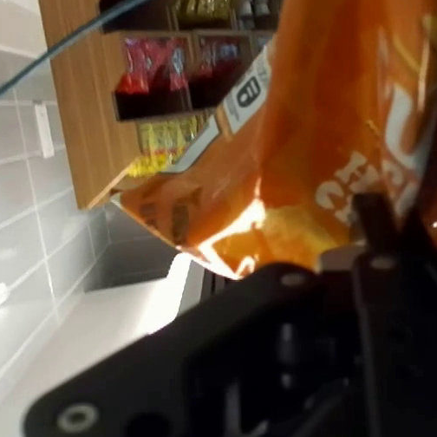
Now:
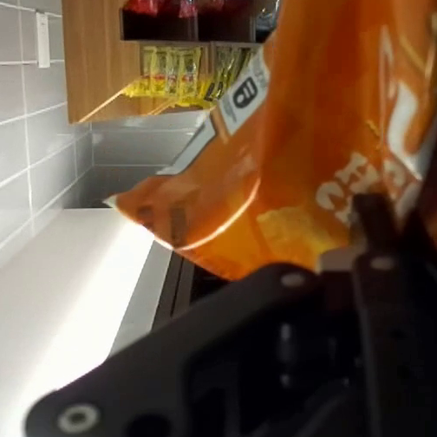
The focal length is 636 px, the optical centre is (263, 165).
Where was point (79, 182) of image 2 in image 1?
[98, 263]
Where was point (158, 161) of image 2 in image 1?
hidden
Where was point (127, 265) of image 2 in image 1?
hidden
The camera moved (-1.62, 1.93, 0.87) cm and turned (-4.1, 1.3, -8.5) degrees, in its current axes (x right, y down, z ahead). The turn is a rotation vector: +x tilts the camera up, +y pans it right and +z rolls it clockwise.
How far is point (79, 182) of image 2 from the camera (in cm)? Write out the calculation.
In image 1: (98, 263)
Lens distortion: small
Without the rotation = (98, 263) rotated by (4.1, -1.3, 8.5) degrees = (74, 191)
Shift in y = 191 - 182 = 9 px, too small to triangulate
Depth ≈ 166.1 cm
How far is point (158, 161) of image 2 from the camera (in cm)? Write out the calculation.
In image 1: hidden, so can't triangulate
Depth ≈ 188.0 cm
